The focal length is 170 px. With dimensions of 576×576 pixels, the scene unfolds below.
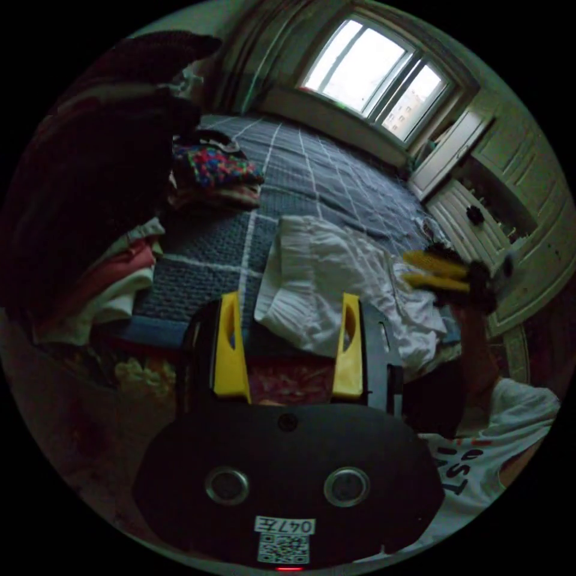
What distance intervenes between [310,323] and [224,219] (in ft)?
0.971

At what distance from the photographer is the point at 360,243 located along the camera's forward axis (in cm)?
45.2

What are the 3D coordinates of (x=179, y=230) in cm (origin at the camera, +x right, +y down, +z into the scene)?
(-22.7, -12.9, 29.1)

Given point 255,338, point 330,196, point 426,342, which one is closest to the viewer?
point 255,338

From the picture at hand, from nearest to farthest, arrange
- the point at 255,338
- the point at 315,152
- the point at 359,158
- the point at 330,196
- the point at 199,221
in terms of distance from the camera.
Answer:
the point at 255,338, the point at 199,221, the point at 330,196, the point at 315,152, the point at 359,158

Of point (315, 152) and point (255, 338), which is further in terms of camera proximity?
point (315, 152)

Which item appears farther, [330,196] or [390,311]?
[330,196]

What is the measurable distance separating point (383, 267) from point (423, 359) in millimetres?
295

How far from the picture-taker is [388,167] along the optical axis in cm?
176.1

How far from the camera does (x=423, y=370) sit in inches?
16.89

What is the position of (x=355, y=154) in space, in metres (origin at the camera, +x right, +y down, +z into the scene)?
(0.788, -1.663, 1.537)

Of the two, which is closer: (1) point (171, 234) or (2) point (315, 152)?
(1) point (171, 234)

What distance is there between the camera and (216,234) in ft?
1.063

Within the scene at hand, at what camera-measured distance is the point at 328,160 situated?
940 mm

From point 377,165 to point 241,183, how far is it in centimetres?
239.0

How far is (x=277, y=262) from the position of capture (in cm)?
32.8

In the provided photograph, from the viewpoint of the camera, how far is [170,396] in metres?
0.183

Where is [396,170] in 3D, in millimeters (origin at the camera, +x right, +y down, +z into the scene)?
(1545, -1772, 1777)

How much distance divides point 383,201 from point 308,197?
793 millimetres

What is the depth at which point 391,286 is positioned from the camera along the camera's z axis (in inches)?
18.34

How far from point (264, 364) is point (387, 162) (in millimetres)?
2831

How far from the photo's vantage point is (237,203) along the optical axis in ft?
1.210

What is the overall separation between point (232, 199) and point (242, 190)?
4.3 cm
